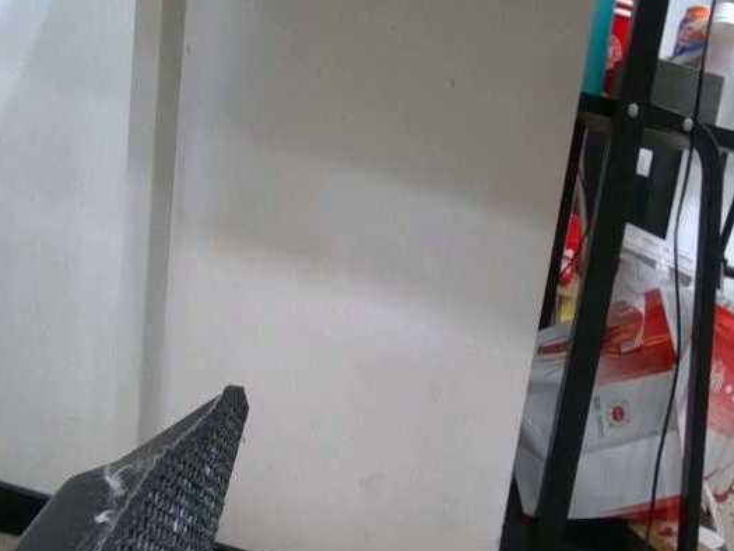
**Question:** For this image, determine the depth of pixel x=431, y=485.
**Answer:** 31.1 inches

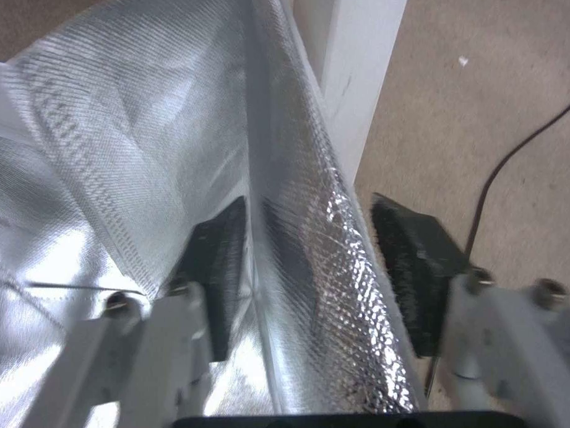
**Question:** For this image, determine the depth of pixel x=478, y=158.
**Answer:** 21.3 inches

